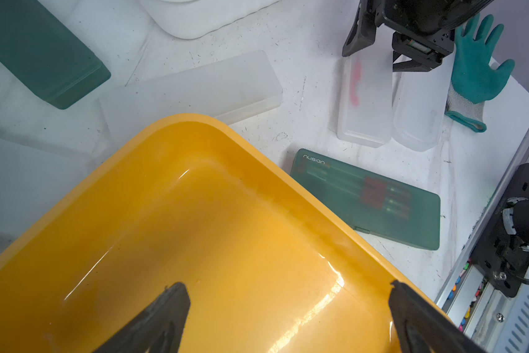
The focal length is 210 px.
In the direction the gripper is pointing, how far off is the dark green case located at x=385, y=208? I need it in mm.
153 millimeters.
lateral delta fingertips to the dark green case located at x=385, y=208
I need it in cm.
Right: 11.5 centimeters.
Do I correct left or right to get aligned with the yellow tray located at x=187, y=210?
Left.
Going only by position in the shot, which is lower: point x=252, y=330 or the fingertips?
Point x=252, y=330.
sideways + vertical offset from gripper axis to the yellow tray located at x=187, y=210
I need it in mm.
Left: 117 millimeters / down: 48 millimeters.
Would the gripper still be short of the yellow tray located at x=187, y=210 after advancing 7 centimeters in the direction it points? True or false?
True.
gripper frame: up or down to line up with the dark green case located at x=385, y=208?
Down.
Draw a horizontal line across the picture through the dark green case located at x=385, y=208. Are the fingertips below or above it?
Below.
